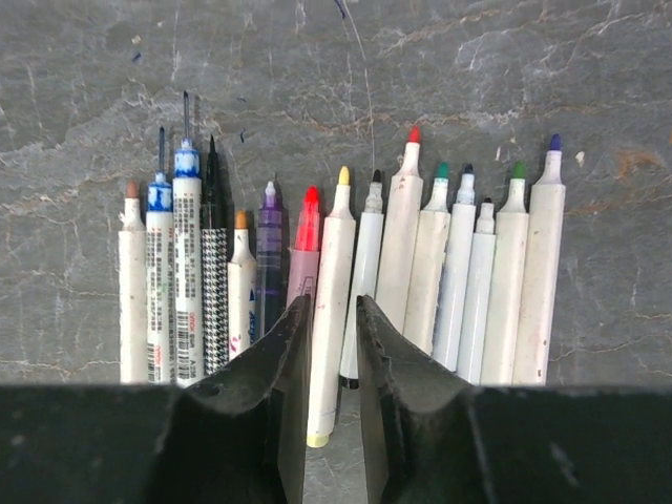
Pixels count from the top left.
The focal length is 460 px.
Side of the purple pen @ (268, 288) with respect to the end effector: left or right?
left

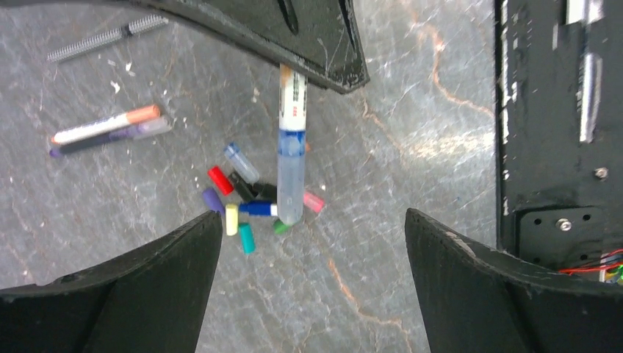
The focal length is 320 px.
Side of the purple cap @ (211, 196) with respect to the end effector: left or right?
left

